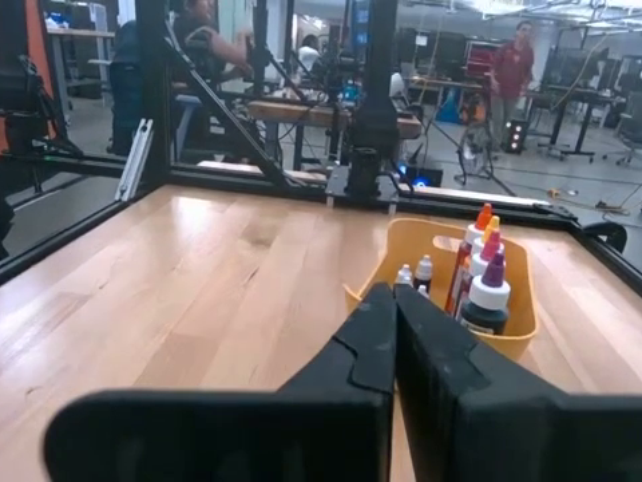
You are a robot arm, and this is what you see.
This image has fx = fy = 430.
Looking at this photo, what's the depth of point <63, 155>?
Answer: 81.5 cm
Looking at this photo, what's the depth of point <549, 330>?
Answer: 43.8 cm
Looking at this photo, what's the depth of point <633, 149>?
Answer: 386.8 cm
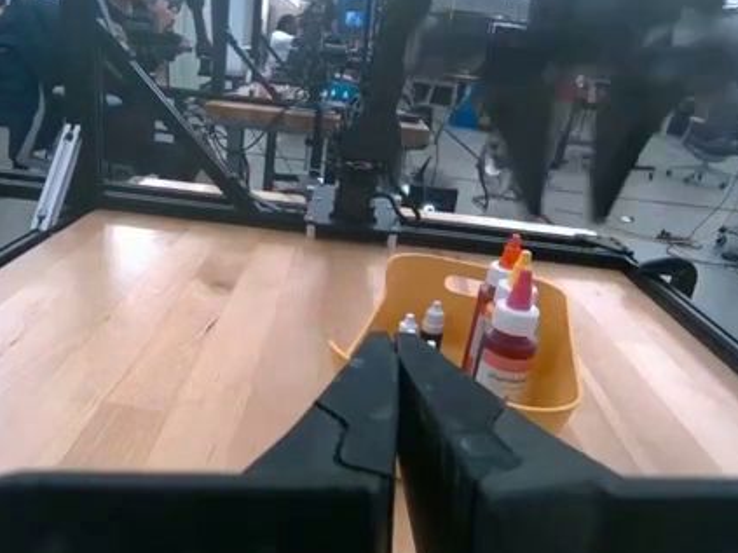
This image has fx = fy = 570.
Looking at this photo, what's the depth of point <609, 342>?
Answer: 56.8 cm
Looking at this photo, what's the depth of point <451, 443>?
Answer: 6.9 cm
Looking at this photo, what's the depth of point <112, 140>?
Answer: 75.4 cm
